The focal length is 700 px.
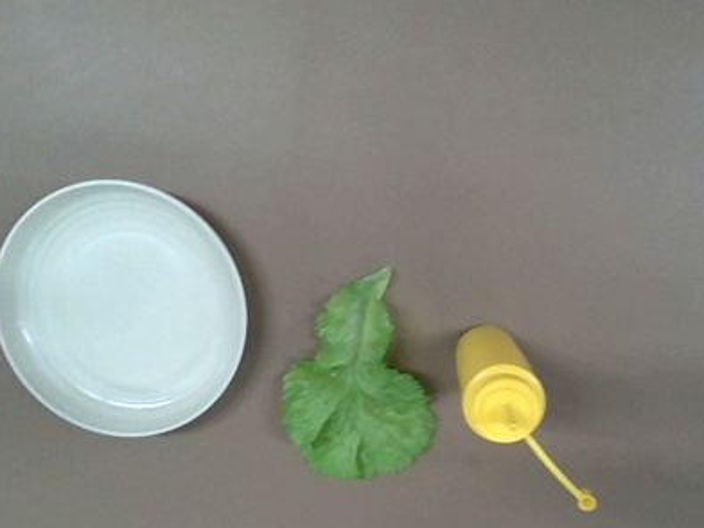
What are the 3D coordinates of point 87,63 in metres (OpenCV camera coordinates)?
(-0.197, -0.148, 0.545)

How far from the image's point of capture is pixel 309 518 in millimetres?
565

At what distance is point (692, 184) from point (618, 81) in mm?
92

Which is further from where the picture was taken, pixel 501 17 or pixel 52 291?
pixel 52 291

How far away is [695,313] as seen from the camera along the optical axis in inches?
20.14

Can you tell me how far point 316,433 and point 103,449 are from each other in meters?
0.188

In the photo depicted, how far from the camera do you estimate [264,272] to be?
547 mm

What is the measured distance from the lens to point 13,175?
22.09 inches

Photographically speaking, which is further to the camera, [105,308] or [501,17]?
[105,308]

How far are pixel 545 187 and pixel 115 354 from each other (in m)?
0.359

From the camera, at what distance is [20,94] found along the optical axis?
0.553 metres

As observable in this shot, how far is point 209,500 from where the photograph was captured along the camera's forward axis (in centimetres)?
57.3

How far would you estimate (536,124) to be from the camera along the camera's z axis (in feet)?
1.678

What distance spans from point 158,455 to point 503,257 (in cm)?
32.4

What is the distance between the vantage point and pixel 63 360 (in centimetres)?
56.5

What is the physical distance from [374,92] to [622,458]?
34.2 centimetres

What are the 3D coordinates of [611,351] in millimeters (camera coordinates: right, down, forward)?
(200, 67, 522)

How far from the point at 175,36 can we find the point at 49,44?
9.6 centimetres

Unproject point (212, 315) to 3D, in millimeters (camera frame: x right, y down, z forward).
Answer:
(-108, 41, 549)

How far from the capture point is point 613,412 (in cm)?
52.7

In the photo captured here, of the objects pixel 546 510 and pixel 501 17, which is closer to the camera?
pixel 501 17
